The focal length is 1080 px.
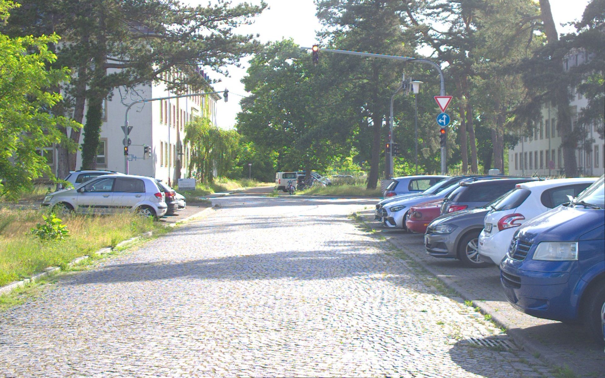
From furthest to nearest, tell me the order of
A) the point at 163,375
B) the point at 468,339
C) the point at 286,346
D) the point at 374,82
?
the point at 374,82 → the point at 468,339 → the point at 286,346 → the point at 163,375

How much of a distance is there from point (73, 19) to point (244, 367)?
140ft

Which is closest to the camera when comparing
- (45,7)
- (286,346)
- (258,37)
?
(286,346)

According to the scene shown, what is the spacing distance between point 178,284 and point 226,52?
39.1 m

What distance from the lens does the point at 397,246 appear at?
23487 millimetres

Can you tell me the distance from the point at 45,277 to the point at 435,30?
58672 mm

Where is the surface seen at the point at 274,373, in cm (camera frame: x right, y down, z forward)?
(-20, 145, 834)

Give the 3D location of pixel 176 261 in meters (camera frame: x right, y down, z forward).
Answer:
(-2.19, 1.33, 19.01)

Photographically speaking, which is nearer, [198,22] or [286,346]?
[286,346]

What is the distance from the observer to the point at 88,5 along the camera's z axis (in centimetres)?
4979

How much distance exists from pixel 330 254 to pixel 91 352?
459 inches

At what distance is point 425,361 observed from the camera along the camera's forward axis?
9.20m

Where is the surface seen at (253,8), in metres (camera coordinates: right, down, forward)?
(-2.32, -8.65, 53.31)

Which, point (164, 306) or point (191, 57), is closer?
point (164, 306)

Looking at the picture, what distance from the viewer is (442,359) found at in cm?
935

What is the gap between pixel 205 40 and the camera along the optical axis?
5247 centimetres

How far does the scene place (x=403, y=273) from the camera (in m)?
17.0

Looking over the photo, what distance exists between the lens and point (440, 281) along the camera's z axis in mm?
16271

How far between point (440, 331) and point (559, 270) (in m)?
1.66

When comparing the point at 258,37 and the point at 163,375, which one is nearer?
the point at 163,375

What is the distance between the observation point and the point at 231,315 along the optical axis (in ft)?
38.0

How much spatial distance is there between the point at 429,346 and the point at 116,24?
1851 inches

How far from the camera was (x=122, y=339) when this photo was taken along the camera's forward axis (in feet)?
32.8
